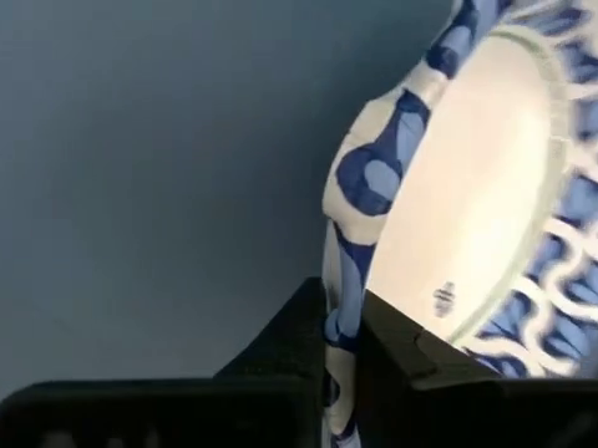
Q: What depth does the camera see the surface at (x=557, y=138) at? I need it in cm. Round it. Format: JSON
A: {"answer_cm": 18}
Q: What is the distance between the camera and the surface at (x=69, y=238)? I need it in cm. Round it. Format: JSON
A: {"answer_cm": 14}
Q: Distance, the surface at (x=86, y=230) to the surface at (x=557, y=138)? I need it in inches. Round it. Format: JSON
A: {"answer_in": 8}
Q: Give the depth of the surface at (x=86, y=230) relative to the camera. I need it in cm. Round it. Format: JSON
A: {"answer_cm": 14}
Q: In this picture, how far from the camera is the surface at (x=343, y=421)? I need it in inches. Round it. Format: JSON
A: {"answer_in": 3}
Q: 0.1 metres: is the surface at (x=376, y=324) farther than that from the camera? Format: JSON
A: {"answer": false}
